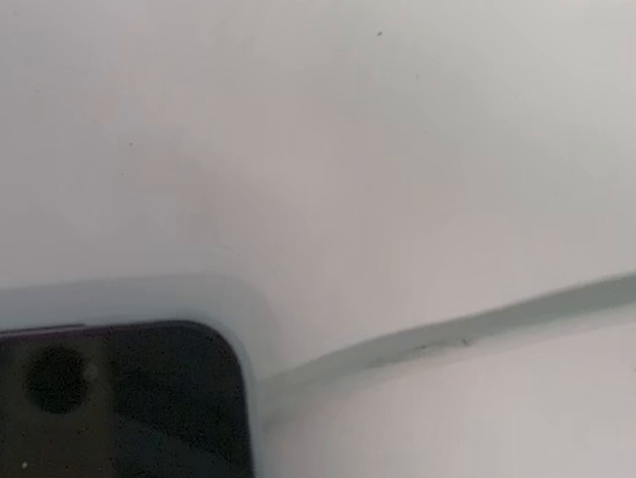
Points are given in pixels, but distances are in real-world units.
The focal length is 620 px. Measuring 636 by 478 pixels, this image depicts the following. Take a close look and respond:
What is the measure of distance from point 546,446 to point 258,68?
9.5 cm

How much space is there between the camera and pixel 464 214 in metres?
0.153

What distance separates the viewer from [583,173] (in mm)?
165

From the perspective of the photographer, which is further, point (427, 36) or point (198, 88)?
point (427, 36)

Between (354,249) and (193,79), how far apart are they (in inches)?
1.88

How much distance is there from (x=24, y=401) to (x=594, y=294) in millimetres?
122

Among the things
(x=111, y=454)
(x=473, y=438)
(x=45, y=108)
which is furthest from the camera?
(x=473, y=438)

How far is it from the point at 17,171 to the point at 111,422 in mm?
52

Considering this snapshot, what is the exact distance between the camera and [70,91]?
0.408 feet

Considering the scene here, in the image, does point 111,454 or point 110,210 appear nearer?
point 111,454

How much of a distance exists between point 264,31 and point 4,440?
9.7cm

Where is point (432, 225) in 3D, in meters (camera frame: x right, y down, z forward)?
(0.022, -0.002, 0.149)

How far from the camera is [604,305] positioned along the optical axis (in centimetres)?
15.9

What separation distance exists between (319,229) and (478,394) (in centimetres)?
4.6

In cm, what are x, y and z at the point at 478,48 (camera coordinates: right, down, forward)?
(3.1, -3.8, 16.2)

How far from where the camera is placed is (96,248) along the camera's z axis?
4.72 inches

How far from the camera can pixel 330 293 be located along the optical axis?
13.7 centimetres

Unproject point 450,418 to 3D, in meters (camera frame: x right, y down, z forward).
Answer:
(0.025, 0.035, 0.141)

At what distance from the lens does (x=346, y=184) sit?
14.4cm

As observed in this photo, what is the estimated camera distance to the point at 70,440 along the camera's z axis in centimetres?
9.9

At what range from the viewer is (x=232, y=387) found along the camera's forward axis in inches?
4.46

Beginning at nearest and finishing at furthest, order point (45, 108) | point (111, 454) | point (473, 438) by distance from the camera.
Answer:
point (111, 454), point (45, 108), point (473, 438)

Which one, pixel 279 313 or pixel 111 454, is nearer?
pixel 111 454
